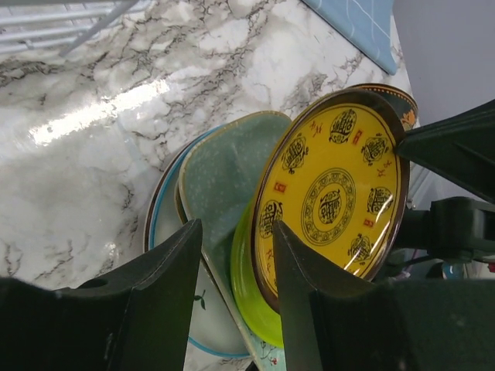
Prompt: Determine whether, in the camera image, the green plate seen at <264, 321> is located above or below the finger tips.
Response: below

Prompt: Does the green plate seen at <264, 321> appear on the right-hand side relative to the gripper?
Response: yep

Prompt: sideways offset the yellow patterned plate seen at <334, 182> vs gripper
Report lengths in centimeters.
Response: 6.3 cm right

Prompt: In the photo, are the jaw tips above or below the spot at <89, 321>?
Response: above

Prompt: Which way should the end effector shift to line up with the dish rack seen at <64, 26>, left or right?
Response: left

